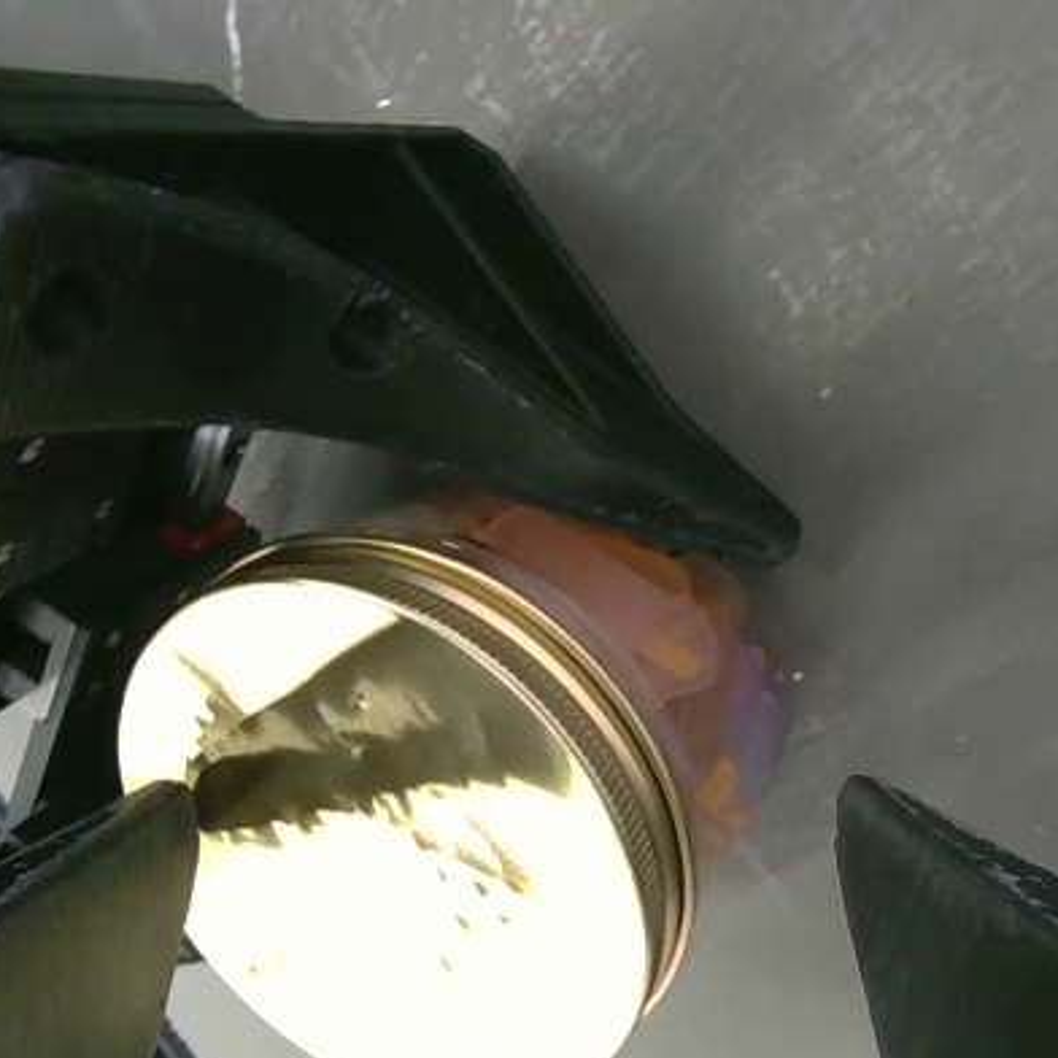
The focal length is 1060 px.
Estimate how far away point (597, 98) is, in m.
0.157
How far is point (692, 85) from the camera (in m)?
0.151
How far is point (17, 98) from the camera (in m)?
0.084
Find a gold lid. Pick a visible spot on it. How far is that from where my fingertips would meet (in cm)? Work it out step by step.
Where the fingertips would meet: at (518, 800), depth ≈ 14.9 cm
Gold lid: at (446, 892), depth ≈ 13.3 cm
Ahead = object depth - fingertip depth = 13.3 - 14.9 = -1.6 cm
Right of the fingertips ≈ -0.9 cm
Down from the fingertips ≈ 0.9 cm
Straight-line distance = √(ahead² + right² + down²) = √((-1.6)² + (-0.9)² + 0.9²) = 2.0 cm
